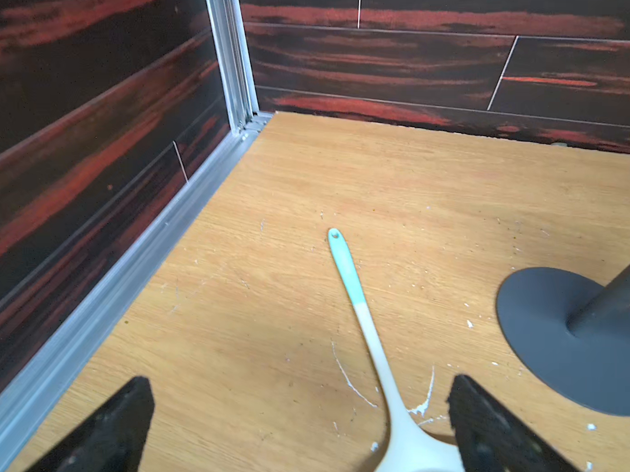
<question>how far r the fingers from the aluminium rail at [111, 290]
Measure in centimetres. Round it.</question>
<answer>roughly 36 centimeters</answer>
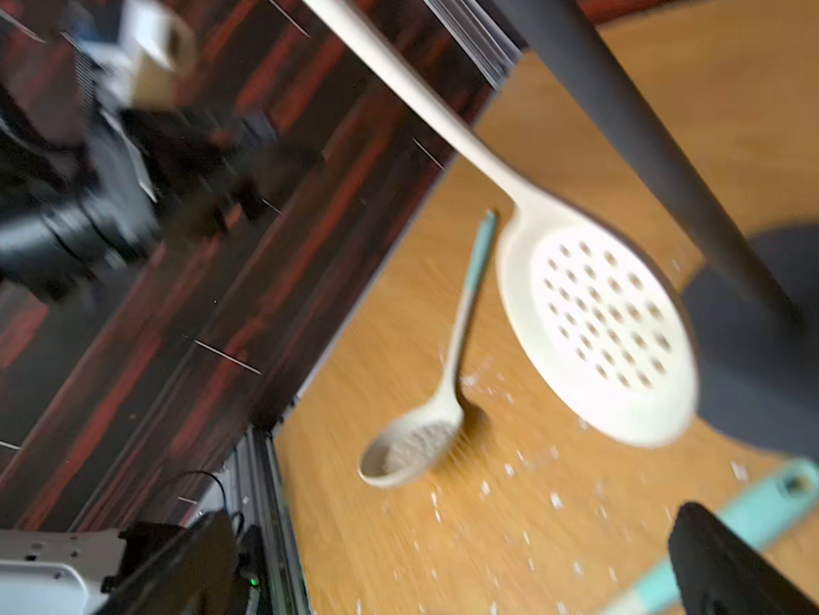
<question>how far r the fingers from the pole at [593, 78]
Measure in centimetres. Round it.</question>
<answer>roughly 14 centimeters</answer>
